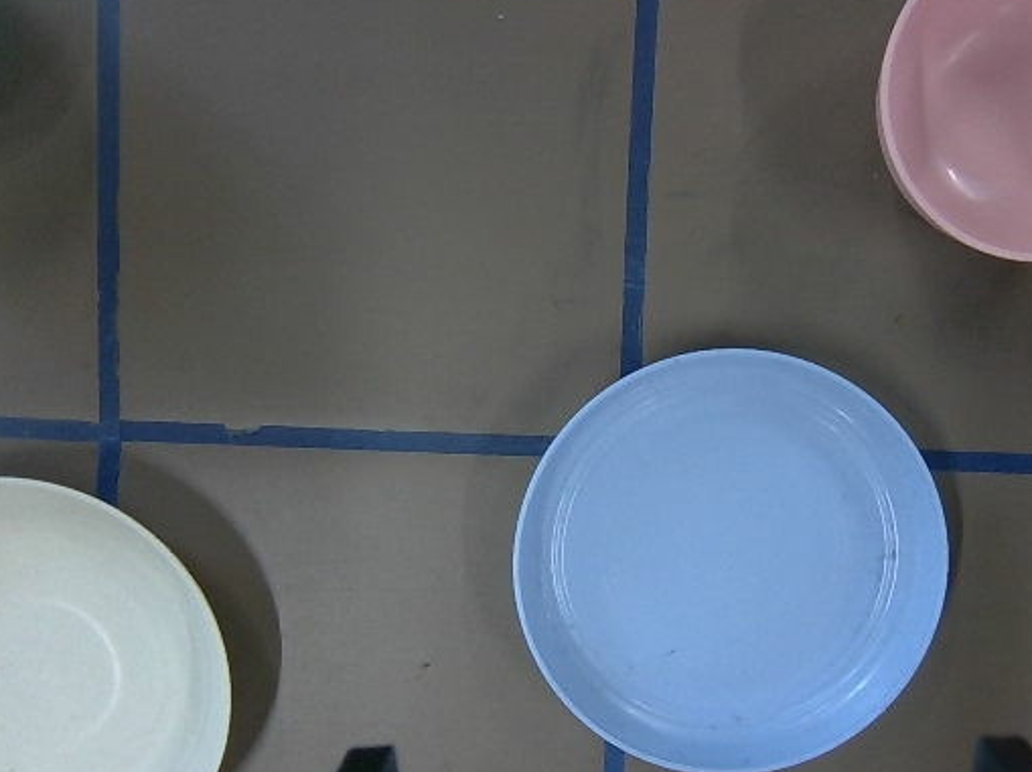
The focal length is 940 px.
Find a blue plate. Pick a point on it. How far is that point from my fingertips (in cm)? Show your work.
Where the fingertips would meet: at (679, 762), depth ~ 16.0 cm
Blue plate: at (730, 558), depth ~ 45.6 cm
Forward = object depth - fingertip depth = 45.6 - 16.0 = 29.6 cm
Right of the fingertips ~ 4.6 cm
Down from the fingertips ~ 0.8 cm
Distance = sqrt(forward**2 + right**2 + down**2) = sqrt(29.6**2 + 4.6**2 + 0.8**2) = 30.0 cm
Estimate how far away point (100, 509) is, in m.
0.423
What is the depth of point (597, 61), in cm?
43.5
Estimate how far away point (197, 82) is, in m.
0.433
